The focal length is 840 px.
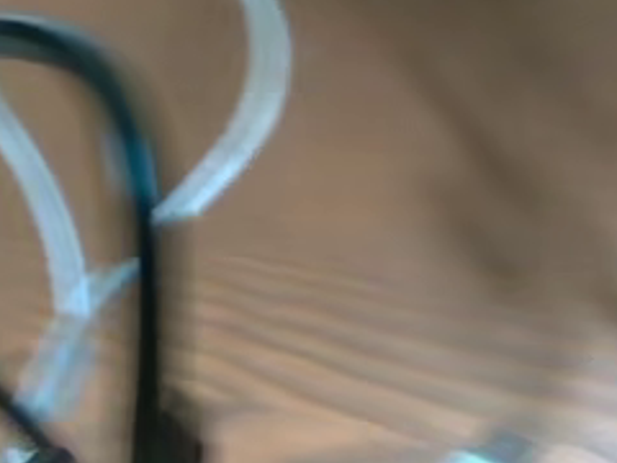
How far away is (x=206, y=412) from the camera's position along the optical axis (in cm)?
31.1

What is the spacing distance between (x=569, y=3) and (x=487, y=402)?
0.376ft

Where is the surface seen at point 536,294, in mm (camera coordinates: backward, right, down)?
(-228, 63, 17)

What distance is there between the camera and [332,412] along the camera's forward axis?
272 mm

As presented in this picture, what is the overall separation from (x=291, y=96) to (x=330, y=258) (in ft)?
0.202

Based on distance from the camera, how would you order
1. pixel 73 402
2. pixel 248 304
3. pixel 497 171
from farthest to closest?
pixel 73 402 → pixel 248 304 → pixel 497 171

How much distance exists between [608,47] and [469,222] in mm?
62

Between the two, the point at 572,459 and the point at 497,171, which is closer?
the point at 572,459

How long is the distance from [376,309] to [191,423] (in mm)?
95

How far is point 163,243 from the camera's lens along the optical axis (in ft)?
1.106

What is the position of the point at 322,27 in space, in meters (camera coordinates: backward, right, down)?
(-0.291, 0.006, -0.071)

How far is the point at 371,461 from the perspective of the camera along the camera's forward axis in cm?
25.9

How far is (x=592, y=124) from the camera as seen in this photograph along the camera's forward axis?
22.1 centimetres

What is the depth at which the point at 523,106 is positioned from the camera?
0.236 metres

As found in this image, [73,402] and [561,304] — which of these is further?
[73,402]

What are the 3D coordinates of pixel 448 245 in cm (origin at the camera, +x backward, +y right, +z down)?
(-24.8, 4.2, 0.4)

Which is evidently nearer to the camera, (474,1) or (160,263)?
(474,1)

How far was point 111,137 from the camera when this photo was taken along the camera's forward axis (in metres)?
0.369

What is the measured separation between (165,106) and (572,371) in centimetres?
20.0

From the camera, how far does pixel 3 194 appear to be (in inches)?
16.68

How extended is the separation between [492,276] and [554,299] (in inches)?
0.79

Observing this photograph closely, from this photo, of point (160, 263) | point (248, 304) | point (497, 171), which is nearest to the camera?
point (497, 171)

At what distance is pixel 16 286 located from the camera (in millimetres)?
408
